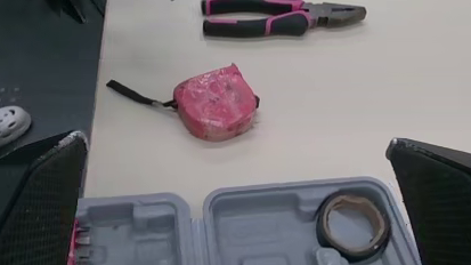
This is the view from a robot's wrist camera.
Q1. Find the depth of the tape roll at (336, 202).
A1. 28.0 centimeters

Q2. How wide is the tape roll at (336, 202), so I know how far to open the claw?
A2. 4.2 centimeters

